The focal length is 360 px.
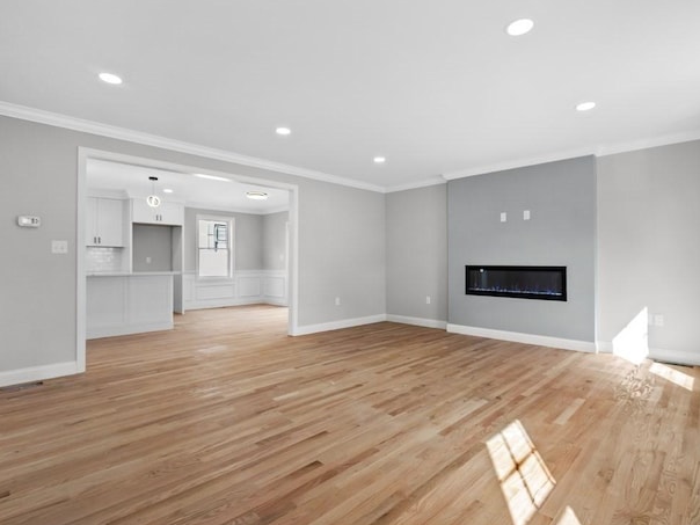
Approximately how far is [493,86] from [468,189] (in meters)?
2.89

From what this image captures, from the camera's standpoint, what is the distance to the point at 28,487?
6.10ft

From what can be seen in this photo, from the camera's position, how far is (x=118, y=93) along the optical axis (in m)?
3.07

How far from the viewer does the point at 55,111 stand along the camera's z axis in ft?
11.4

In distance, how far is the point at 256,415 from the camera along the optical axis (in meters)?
2.71

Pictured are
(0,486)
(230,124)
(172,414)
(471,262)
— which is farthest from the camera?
(471,262)

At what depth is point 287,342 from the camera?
5.19 meters

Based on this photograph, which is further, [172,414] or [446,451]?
[172,414]

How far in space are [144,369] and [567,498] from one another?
391cm

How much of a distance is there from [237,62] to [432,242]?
4.51 metres

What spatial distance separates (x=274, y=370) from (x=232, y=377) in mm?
425

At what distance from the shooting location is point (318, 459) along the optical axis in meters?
2.10

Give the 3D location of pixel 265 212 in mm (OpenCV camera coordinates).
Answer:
(-2373, -1411, 10254)

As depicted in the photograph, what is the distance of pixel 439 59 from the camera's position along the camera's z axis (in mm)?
2538

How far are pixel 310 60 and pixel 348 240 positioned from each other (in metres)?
4.04

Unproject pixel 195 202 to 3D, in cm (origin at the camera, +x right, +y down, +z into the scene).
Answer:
(-379, -148, 890)

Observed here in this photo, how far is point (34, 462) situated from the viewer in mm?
2083

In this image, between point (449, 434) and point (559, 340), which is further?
point (559, 340)

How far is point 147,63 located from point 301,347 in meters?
3.53

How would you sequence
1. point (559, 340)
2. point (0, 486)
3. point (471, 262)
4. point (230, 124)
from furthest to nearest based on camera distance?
point (471, 262), point (559, 340), point (230, 124), point (0, 486)

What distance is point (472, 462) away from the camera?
2063mm

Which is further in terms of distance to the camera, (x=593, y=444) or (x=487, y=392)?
(x=487, y=392)

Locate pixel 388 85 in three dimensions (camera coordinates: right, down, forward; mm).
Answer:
(315, -1436, 2915)
